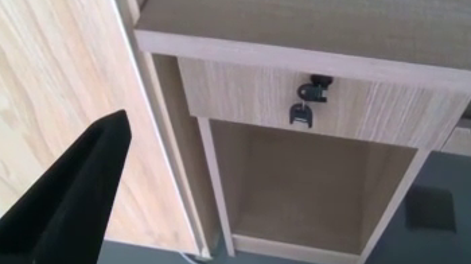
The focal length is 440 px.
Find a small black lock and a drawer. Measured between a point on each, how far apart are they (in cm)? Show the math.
Small black lock: at (302, 112), depth ≈ 42.2 cm
Drawer: at (373, 112), depth ≈ 42.8 cm
Difference in the image plane ≈ 7.0 cm
Depth difference = 42.8 - 42.2 = 0.6 cm
Total distance = √(difference in the image plane² + depth difference²) = √(7.0² + 0.6²) = 7.0 cm
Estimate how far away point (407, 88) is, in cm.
39.0
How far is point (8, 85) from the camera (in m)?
0.495
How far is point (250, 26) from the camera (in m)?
0.374
